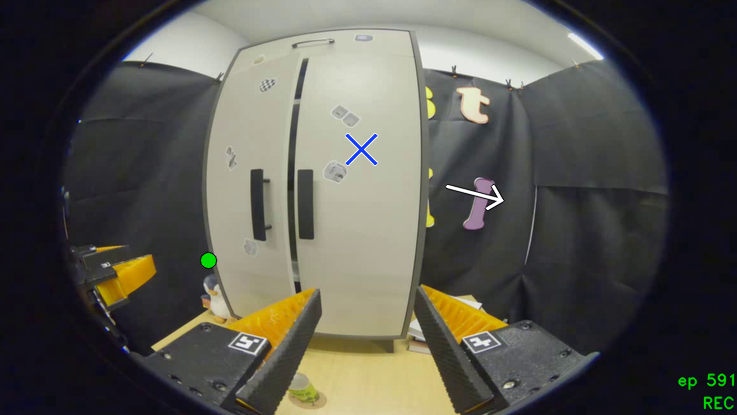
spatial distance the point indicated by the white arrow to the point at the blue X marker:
92.3cm.
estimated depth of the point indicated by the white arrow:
92.9cm.
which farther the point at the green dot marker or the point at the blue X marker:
The point at the green dot marker.
